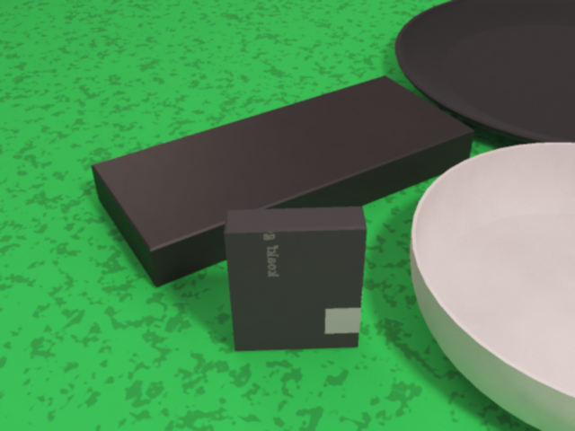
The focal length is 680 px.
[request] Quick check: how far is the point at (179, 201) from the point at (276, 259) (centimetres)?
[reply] 7.8
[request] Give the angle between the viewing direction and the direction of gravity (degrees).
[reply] 52
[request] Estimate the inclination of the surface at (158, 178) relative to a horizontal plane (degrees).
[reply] 0
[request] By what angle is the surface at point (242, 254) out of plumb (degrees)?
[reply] 0
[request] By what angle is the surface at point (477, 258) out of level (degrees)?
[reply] 0
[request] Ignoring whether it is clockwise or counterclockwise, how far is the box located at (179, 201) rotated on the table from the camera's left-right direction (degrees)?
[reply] 31
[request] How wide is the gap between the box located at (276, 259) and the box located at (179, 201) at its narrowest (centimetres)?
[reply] 3.5
